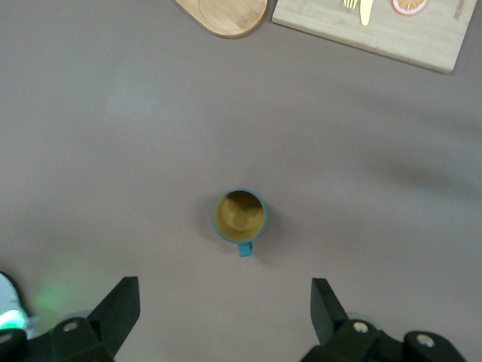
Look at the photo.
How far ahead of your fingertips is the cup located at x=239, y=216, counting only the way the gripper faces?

352 mm

